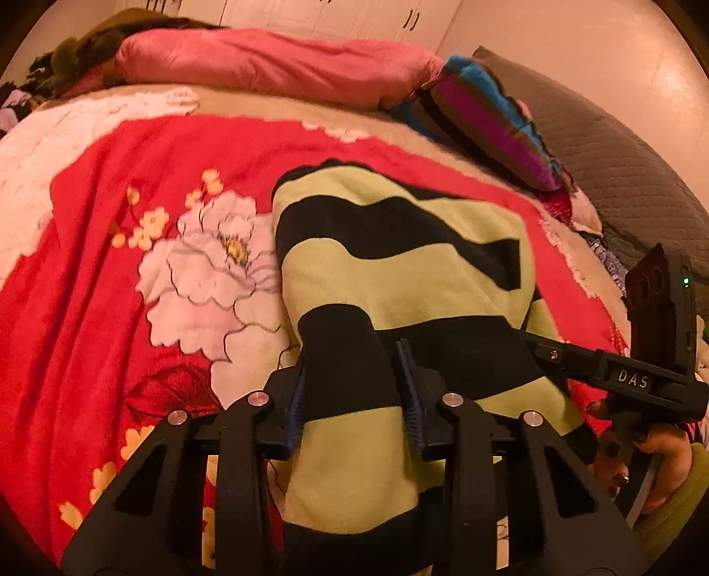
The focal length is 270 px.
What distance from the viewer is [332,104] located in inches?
23.01

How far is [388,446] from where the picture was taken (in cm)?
8.0

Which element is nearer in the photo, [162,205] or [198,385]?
[198,385]

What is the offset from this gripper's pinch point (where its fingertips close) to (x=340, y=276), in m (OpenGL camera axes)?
(-0.007, 0.038, -0.007)

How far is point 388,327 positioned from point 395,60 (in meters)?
0.738

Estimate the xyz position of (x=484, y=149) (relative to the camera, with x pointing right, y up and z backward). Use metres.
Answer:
(0.347, 0.354, -0.608)

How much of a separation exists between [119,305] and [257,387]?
0.106 meters

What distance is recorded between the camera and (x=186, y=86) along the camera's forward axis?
43.8 cm

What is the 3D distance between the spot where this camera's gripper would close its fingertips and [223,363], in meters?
0.075

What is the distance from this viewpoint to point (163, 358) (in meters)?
0.123

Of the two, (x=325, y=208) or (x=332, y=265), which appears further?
(x=325, y=208)

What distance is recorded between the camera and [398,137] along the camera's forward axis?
55.7 centimetres

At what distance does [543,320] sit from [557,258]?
0.358 m

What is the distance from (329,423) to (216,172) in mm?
253

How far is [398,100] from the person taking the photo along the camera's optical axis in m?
0.644

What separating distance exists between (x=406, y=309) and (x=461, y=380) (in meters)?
0.046

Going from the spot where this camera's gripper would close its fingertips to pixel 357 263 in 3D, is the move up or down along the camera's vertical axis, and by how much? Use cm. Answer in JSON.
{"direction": "up", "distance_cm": 4.5}

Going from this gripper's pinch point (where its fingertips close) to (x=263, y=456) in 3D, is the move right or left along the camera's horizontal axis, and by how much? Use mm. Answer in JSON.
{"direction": "left", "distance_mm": 25}

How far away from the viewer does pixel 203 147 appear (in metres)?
0.249

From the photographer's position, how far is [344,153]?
34.4 centimetres

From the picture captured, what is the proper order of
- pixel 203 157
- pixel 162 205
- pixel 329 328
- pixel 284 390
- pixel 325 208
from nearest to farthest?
pixel 284 390, pixel 329 328, pixel 325 208, pixel 162 205, pixel 203 157

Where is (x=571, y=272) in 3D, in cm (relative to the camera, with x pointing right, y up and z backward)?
(42.0, 1.9, -40.6)

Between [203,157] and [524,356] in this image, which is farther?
[203,157]

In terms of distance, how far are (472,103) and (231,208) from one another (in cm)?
61.9

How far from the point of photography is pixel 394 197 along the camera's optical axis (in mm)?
177

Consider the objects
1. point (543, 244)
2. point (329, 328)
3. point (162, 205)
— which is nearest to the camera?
point (329, 328)

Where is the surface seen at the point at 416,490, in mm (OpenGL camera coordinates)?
(22, -75, -76)
